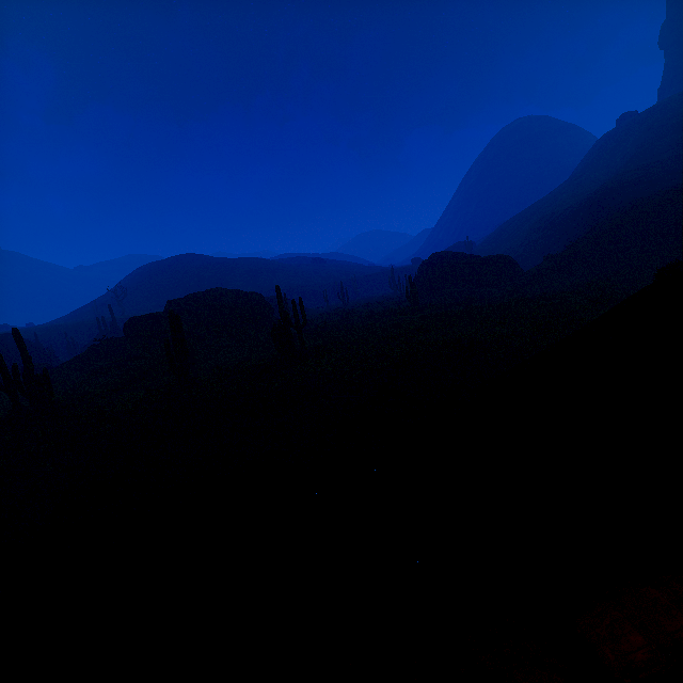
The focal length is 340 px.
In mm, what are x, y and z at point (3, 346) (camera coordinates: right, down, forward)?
(-38295, 544, 38719)

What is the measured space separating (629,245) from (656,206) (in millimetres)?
5743

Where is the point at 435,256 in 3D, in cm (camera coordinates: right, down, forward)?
(1095, -984, 3959)

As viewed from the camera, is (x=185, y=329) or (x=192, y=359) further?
(x=185, y=329)

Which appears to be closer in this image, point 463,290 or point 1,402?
point 1,402

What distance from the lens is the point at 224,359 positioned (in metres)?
21.7

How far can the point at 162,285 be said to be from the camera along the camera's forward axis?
78.6 metres

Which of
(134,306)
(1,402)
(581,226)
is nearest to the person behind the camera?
(1,402)

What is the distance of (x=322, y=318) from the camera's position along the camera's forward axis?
38156 millimetres

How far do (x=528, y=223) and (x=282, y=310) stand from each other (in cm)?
6190

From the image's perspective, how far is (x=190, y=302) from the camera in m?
30.3

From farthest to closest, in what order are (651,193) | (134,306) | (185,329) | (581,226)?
(134,306) > (581,226) > (651,193) > (185,329)

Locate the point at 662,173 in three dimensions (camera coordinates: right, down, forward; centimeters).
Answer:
(3783, -1983, 4028)

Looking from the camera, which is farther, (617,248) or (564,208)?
(564,208)

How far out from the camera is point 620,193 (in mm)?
39031

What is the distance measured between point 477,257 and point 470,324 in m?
22.3

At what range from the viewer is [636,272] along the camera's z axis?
2364cm

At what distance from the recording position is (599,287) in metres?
22.8

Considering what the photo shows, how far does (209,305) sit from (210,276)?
55.9 m

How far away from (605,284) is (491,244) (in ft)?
180

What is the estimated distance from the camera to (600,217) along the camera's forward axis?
36062 mm

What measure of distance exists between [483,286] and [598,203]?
20772mm

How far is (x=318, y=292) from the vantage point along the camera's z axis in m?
75.6
